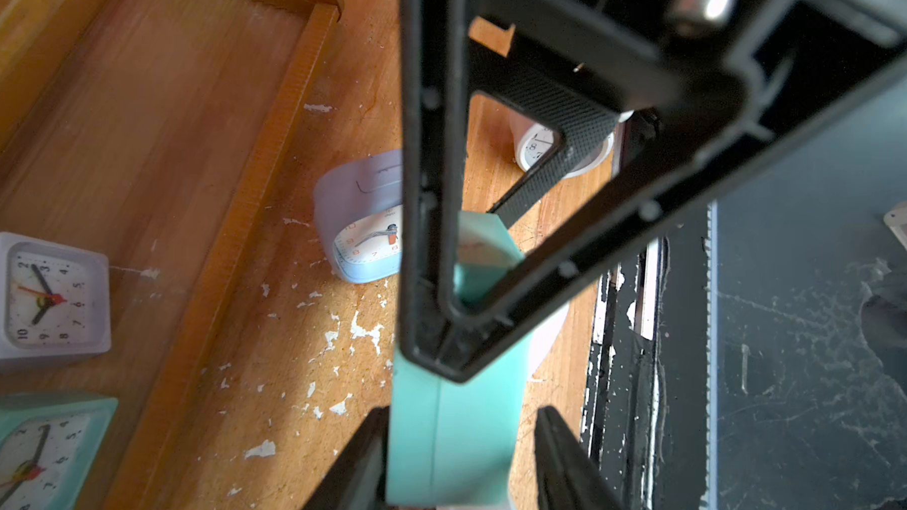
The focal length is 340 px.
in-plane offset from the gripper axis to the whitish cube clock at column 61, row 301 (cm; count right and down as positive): [-22, 3]
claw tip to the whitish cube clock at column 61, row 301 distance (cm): 24
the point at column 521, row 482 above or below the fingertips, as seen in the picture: below
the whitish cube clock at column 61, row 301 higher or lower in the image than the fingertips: higher
